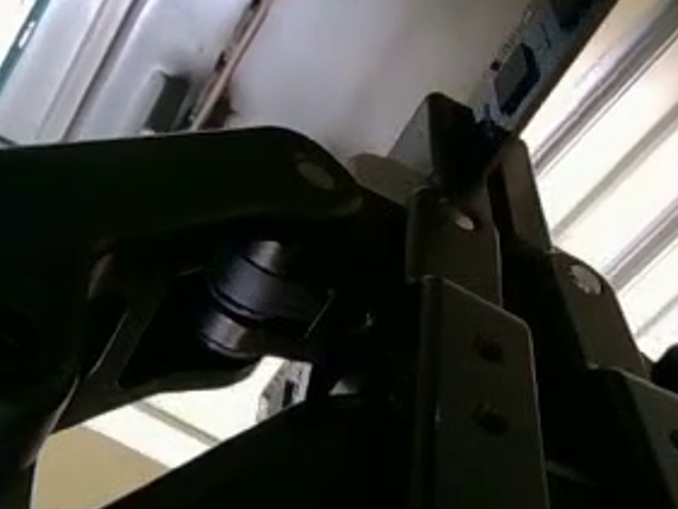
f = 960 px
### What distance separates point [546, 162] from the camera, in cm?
22.1 cm, roughly.

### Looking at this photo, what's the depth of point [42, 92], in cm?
It's about 20.1 cm away.

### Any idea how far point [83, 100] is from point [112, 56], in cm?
Around 1.1 cm.

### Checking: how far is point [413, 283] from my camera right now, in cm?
10.2 cm, roughly.

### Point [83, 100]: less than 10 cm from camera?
no

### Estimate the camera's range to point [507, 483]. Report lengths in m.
It's roughly 0.075 m from the lens.

